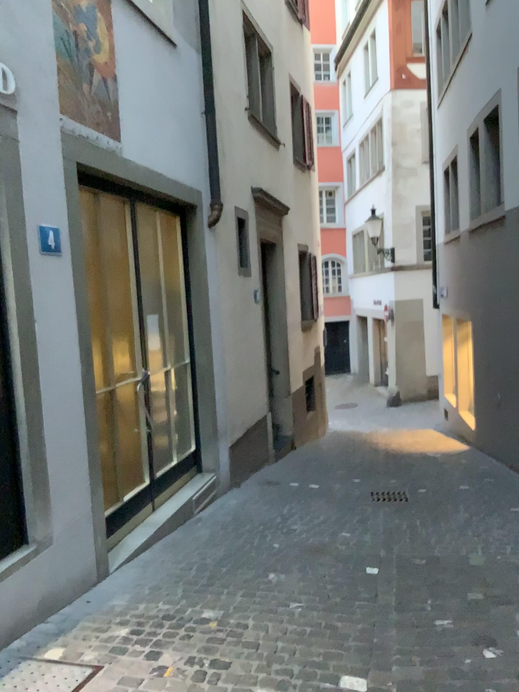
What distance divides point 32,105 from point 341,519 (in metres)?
3.73

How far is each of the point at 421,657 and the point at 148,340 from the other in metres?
2.99

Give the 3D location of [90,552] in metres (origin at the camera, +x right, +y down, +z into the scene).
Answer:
(-1.00, 1.23, 3.54)

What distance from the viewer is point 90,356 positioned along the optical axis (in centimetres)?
389

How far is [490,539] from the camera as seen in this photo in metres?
4.31

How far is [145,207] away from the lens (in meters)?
4.78

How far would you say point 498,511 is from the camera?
4.92 metres

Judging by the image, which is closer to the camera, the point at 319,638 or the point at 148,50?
the point at 319,638

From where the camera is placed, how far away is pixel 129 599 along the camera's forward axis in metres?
3.35

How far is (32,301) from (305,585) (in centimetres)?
226

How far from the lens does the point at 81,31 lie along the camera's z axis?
367cm

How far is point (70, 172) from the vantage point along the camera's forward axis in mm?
3533

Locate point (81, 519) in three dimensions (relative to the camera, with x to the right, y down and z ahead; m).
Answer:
(-1.03, 1.01, 3.48)

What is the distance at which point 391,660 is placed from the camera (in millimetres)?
2704

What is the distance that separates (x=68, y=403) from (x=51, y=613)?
111cm

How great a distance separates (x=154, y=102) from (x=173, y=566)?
342 centimetres

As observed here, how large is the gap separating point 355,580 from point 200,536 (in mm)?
1314

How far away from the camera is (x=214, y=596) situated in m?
3.38

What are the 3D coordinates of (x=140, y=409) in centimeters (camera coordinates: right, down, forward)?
(-93, 49, 463)
